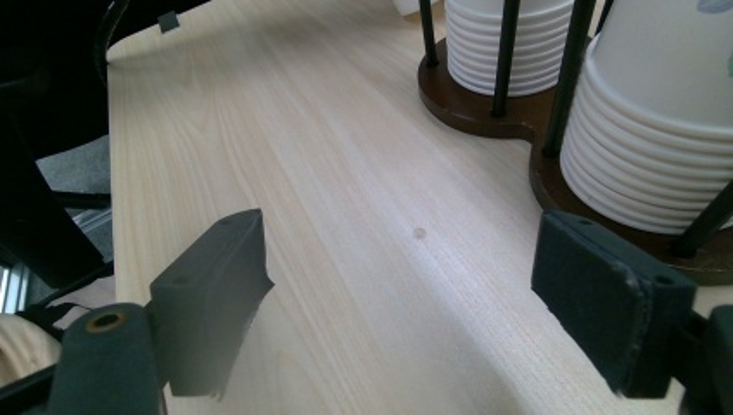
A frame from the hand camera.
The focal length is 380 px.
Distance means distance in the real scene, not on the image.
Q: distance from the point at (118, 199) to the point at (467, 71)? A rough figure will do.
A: 23cm
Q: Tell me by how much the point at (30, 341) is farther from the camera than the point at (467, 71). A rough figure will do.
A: 4cm
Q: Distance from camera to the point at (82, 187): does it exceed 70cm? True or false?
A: true
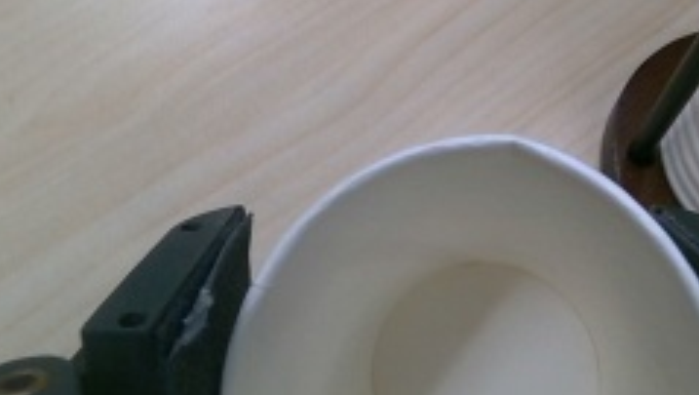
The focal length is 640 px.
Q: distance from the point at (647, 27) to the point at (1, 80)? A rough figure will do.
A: 22cm
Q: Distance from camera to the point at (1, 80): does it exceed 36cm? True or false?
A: false
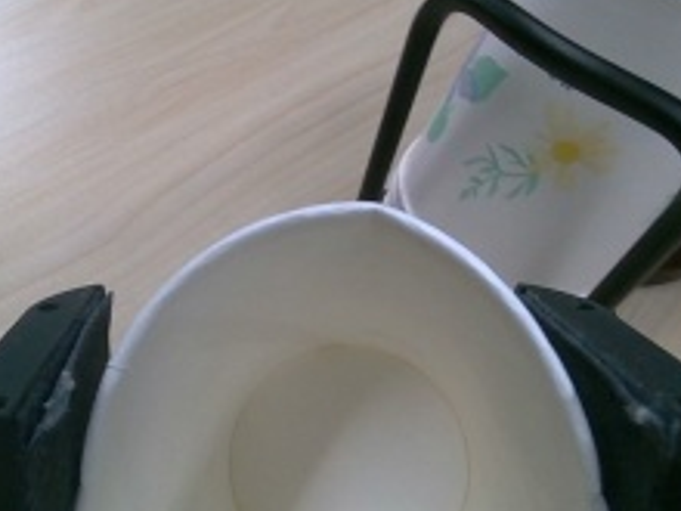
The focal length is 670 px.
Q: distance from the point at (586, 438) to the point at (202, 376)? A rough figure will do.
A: 5cm
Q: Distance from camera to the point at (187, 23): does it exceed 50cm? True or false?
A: false
